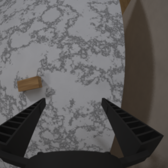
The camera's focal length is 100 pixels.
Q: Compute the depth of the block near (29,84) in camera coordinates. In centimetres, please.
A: 19.9cm, roughly.
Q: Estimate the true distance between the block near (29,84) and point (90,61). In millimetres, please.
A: Approximately 154mm.
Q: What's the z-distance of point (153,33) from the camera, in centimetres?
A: It's 40.8cm away.
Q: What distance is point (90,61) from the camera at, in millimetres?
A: 227mm.
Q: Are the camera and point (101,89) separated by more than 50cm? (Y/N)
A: N
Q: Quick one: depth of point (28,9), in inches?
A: Looks like 8.9in.
